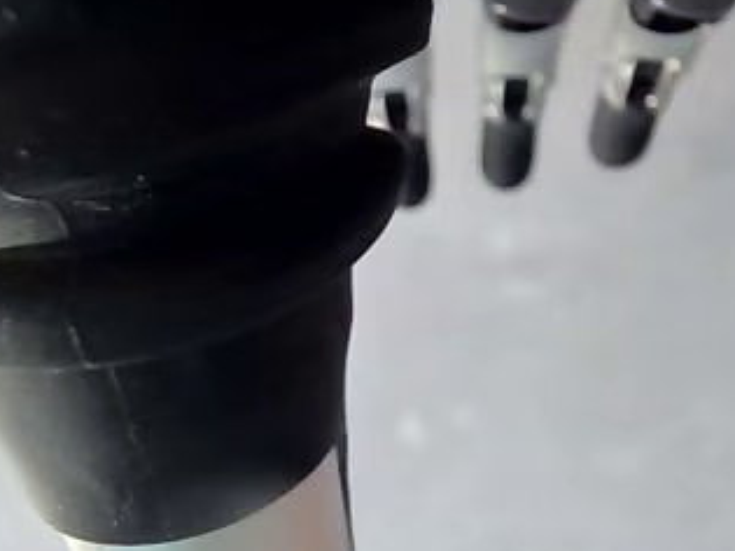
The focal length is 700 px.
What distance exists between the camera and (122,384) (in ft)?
0.219

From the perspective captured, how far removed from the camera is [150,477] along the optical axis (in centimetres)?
7.4

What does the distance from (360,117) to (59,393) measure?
3.7 cm

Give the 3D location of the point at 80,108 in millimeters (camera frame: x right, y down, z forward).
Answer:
(-21, -12, 54)

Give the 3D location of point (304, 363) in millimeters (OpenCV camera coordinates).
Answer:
(-6, 9, 74)

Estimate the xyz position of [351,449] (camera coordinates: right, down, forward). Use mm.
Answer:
(-6, 69, 287)

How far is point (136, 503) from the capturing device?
7.5 centimetres

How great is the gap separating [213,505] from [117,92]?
0.145 feet

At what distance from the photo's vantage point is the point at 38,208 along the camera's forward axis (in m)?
0.058

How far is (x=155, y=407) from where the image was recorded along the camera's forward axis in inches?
2.71

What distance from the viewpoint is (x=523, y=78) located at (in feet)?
0.521

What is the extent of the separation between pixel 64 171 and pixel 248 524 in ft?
0.146

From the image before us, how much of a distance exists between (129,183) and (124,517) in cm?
3.7

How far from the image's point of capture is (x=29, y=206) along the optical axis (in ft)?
0.189

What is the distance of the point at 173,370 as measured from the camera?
6.7 centimetres

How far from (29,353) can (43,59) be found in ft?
0.080

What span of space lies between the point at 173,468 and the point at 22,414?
0.048ft

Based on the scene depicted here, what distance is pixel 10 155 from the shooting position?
0.054 m
